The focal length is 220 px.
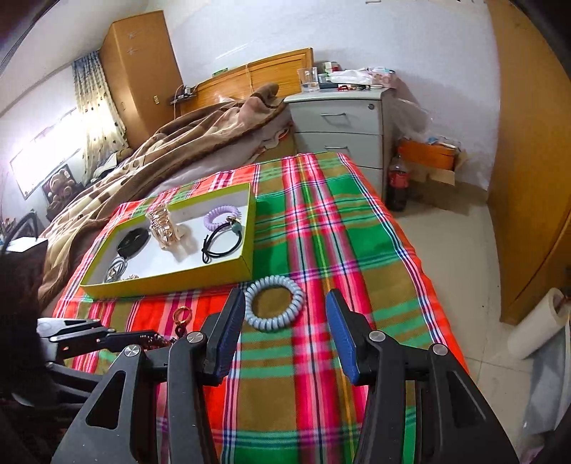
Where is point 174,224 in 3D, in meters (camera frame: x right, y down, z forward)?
(-0.138, -0.019, 0.252)

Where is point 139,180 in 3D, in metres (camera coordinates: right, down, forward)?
(-0.465, -0.192, 0.575)

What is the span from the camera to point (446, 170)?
77.3cm

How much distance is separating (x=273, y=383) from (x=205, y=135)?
0.80m

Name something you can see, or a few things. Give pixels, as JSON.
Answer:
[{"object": "grey coil tie", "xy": [275, 307]}]

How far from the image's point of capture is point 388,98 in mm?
682

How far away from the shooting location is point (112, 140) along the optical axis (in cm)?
177.8

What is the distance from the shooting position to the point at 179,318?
0.19m

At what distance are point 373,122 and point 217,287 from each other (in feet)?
2.53

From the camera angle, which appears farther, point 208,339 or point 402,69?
point 402,69

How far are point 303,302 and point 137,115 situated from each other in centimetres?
224.9

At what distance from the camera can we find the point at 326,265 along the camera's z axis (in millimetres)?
205

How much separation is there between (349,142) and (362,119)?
11.6cm

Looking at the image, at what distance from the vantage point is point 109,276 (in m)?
0.26

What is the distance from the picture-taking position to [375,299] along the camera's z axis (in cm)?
16.6

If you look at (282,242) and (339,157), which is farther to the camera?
(339,157)

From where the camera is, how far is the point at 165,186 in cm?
58.6

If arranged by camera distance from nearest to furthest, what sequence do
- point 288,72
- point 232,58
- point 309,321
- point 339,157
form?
1. point 309,321
2. point 339,157
3. point 288,72
4. point 232,58
